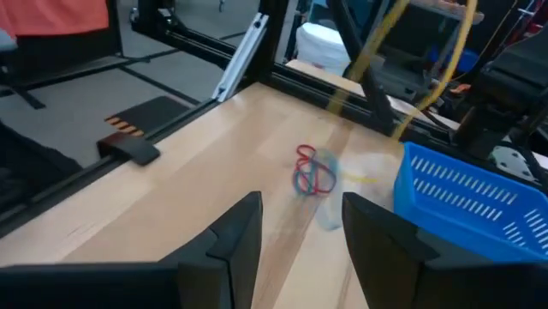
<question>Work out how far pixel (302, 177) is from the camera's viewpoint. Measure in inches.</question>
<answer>12.3 in</answer>
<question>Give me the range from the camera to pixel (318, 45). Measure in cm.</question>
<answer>195.7 cm</answer>
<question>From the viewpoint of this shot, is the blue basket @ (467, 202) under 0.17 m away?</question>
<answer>No</answer>
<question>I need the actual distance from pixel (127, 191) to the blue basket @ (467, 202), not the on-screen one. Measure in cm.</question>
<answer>36.4 cm</answer>
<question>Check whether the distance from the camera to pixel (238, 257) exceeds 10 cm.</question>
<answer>No</answer>
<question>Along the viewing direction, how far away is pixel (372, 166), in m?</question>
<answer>0.365 m</answer>
